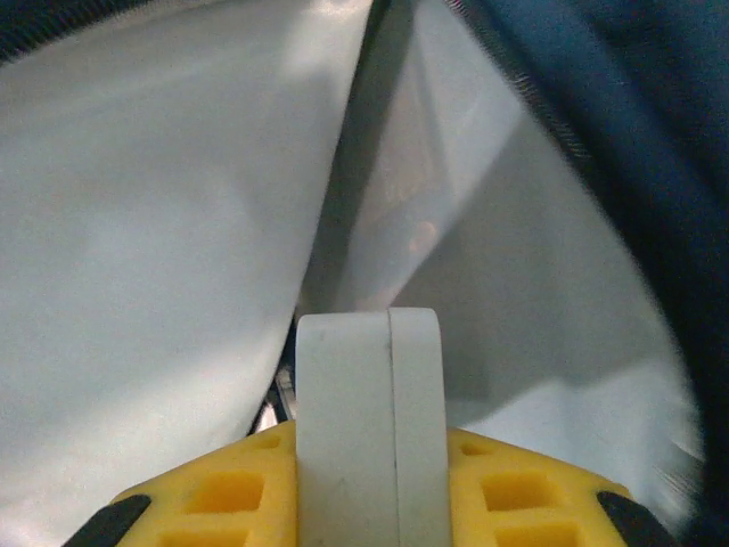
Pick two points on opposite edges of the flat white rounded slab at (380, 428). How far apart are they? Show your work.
Real span ≈ 2.4 cm
Edge pixels: (295, 431), (445, 426)
Span in the image = sqrt((445 - 295)^2 + (431 - 426)^2) = 150 px
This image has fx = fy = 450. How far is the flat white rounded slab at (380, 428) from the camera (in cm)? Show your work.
Depth = focal length * real span / span in the image = 450 * 2.4 / 150 = 7.2 cm
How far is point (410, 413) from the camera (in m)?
0.07
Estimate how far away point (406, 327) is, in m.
0.08
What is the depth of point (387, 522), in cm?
6.8
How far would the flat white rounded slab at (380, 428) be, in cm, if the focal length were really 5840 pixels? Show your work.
Depth = focal length * real span / span in the image = 5840 * 2.4 / 150 = 93.4 cm
